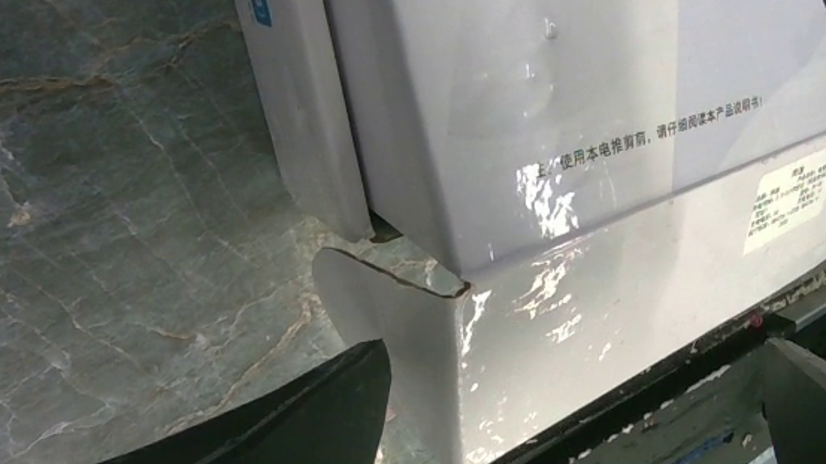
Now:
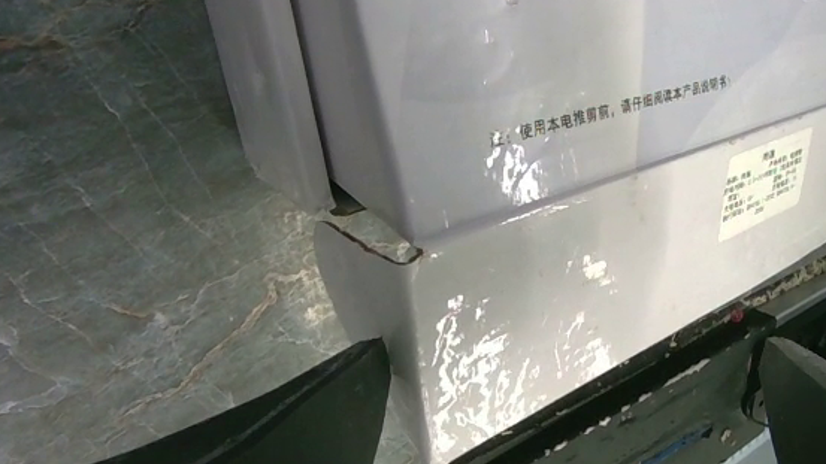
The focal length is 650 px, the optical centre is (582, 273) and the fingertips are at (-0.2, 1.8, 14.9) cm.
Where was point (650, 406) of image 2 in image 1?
[672, 413]
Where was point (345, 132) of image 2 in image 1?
[386, 162]
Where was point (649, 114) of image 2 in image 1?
[683, 138]
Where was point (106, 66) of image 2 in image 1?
[151, 101]
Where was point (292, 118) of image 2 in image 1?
[332, 150]
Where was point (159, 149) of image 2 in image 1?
[199, 178]
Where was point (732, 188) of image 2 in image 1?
[761, 205]
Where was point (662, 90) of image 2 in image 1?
[696, 114]
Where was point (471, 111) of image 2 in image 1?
[514, 145]
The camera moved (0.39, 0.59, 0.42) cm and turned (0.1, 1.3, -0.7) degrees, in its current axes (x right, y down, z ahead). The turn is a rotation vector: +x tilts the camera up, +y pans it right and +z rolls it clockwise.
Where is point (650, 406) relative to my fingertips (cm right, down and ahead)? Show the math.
In image 1: (672, 413)
Lens distortion: small
Corrected for the turn = (672, 413) rotated by (-0.1, -1.3, 0.7) degrees = (655, 415)
Shift in y = 415 - 406 = 9 px, too small to triangulate
Depth ≈ 40.7 cm
Right of the camera = (x - centre x) * depth / focal length = (650 - 582) * 40.7 / 650 = 4.3 cm
Down from the camera = (y - centre y) * depth / focal length = (406 - 273) * 40.7 / 650 = 8.3 cm
Offset = (right, down, depth) - fingertips = (4.3, 8.3, 40.7) - (-0.2, 1.8, 14.9) = (4.5, 6.5, 25.8) cm
Between the fingers? no
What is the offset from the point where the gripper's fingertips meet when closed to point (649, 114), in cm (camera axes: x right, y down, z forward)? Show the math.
In image 1: (683, 138)
Lens distortion: small
Corrected for the turn = (683, 138) rotated by (-0.1, -1.3, 0.7) degrees = (670, 141)
Shift in y = 141 - 114 = 27 px
Pixels from centre = 141 - 273 = -132 px
Depth = (focal length * move down - pixels from centre * move ahead) / shift = (650 * 0.59 - (-132) * 0.42) / 27 = (383.5 - (-55.44)) / 27 = 438.94 / 27 = 16.3 cm
Right of the camera = (x - centre x) * depth / focal length = (649 - 582) * 16.3 / 650 = 1.7 cm
Down from the camera = (y - centre y) * depth / focal length = (114 - 273) * 16.3 / 650 = -4.0 cm
Offset = (right, down, depth) - fingertips = (1.7, -4.0, 16.3) - (-0.2, 1.8, 14.9) = (1.9, -5.8, 1.4) cm
Between the fingers? no
